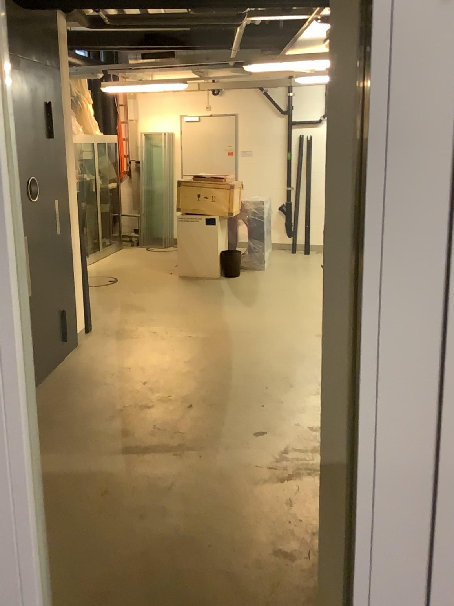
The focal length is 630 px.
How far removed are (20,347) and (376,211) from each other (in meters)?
0.44

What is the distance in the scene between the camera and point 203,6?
8.55 feet

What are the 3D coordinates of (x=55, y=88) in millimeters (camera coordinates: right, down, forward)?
(-734, -920, 2630)

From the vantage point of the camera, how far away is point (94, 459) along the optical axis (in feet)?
11.9

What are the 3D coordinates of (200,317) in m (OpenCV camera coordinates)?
(-0.08, 0.04, 1.77)

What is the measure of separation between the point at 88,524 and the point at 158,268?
202 cm

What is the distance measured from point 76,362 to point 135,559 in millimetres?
950

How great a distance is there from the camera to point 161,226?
4.92ft

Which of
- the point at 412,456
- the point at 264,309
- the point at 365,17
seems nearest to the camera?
the point at 365,17

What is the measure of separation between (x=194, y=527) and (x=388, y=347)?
8.82ft

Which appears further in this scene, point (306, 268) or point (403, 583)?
point (306, 268)

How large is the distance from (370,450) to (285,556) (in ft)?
7.88

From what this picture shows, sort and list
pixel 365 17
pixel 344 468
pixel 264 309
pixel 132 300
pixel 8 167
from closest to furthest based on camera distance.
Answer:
pixel 365 17 → pixel 8 167 → pixel 344 468 → pixel 132 300 → pixel 264 309

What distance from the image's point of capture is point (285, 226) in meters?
2.97

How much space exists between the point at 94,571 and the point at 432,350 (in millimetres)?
2579

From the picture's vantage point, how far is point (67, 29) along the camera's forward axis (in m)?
2.63

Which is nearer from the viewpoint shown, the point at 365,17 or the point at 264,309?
the point at 365,17

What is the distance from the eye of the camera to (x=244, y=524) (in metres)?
3.17

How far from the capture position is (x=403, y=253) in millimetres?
697

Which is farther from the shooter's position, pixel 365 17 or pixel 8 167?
pixel 8 167

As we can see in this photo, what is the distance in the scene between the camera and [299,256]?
3.00m

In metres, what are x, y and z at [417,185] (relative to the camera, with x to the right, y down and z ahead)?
(0.21, -0.13, 0.68)

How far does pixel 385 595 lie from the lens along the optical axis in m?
0.80
